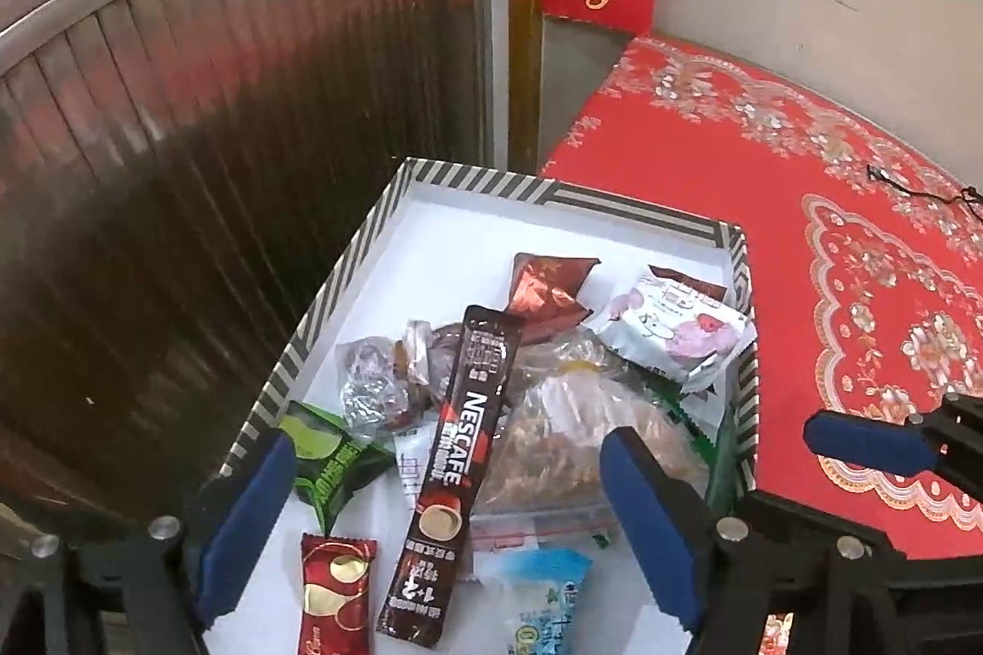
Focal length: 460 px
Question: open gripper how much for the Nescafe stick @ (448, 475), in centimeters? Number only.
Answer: 2.3

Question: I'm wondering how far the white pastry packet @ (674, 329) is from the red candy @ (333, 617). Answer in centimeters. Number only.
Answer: 18.7

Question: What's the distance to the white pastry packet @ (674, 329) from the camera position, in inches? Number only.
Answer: 7.0

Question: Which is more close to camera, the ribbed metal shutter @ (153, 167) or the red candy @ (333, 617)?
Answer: red candy

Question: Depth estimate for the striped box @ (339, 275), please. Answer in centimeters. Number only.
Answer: 23.7

